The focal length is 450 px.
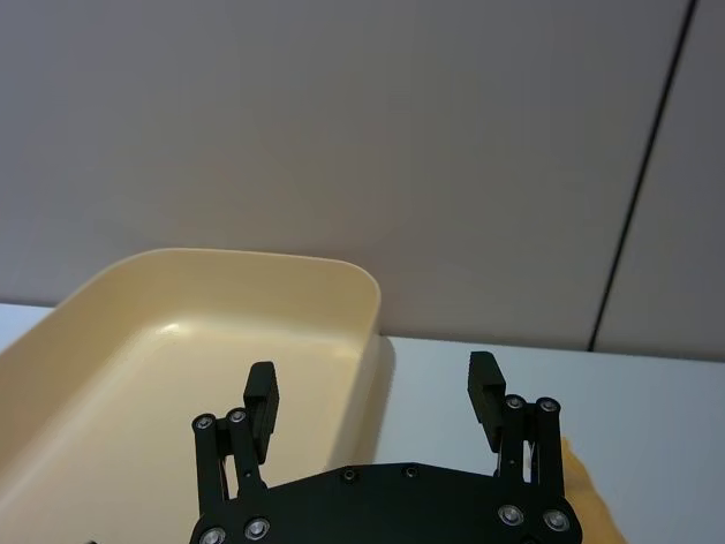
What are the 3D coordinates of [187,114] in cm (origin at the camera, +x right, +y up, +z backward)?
(-12.9, 11.6, -33.4)

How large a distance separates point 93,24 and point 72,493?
1.056 ft

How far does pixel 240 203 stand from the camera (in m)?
0.370

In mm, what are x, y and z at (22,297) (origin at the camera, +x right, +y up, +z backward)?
(-369, -28, -489)

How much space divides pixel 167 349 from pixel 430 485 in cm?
36.0

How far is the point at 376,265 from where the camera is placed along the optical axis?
15.03 inches

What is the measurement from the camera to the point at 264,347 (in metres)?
0.408

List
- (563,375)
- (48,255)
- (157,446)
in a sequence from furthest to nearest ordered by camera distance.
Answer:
(48,255) → (563,375) → (157,446)

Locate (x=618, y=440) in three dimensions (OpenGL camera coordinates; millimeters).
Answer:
(181, -120, -316)

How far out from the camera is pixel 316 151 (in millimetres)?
333

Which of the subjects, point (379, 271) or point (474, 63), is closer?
point (474, 63)

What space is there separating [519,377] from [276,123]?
0.271 metres

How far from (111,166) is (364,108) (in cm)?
21.9

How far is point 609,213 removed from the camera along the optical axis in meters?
0.321

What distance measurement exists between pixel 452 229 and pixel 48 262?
0.397 m

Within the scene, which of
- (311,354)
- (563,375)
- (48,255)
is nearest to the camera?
(563,375)

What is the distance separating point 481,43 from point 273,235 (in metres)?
0.213

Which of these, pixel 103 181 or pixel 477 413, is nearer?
pixel 477 413

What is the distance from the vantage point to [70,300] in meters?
0.359

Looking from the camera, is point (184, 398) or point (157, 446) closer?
point (157, 446)

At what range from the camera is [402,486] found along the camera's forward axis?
0.364ft

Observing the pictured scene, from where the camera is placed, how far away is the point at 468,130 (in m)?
0.306

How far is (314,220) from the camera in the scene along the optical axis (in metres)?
0.368
